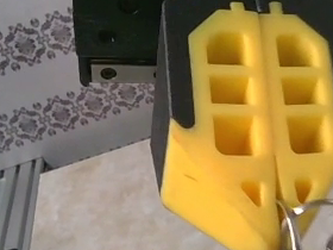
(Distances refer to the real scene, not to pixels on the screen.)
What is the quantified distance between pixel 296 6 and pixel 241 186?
5.6cm

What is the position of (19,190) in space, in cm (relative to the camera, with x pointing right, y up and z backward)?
(-24.2, -10.8, -79.7)

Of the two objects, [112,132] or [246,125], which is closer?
[246,125]

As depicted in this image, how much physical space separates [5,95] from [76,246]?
0.290 metres

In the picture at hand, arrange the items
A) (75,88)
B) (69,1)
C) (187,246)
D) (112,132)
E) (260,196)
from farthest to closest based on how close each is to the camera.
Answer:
(112,132) > (75,88) > (69,1) > (187,246) > (260,196)

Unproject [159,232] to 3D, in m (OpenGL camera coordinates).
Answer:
(-0.008, -0.142, -0.619)

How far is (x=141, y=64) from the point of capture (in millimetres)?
173

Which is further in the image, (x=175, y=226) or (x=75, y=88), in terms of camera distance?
(x=75, y=88)

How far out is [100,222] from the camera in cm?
67.2

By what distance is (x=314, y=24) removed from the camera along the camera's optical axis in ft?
0.424

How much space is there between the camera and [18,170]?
844 millimetres

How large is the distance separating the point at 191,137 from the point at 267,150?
1.9 centimetres

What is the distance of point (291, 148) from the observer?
0.377ft

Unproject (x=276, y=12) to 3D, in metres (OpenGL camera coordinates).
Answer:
(0.031, 0.031, -0.129)

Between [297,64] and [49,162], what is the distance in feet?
2.552

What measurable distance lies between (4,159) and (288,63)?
0.788 metres

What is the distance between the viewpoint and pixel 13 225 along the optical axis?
2.380 feet

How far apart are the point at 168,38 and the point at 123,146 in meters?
0.752

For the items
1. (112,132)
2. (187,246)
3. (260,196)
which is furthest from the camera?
(112,132)

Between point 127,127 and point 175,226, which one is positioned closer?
point 175,226

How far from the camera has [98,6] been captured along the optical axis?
0.148 metres

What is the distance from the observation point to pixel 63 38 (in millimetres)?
746

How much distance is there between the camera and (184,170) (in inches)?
4.55
